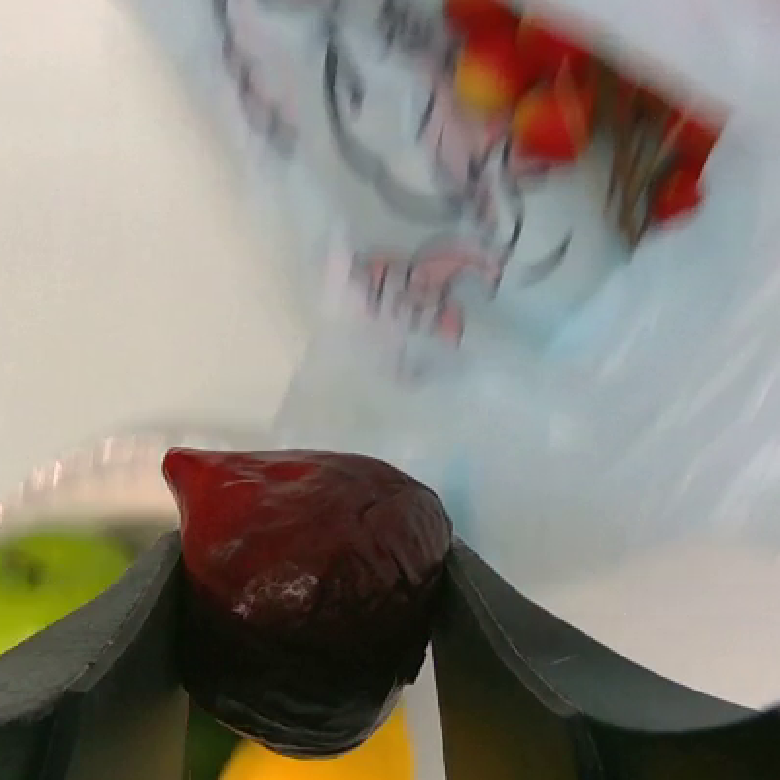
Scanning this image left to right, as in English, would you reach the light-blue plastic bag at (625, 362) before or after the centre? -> after
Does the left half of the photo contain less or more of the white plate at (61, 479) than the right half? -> more
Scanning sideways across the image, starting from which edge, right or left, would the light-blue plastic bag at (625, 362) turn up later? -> left
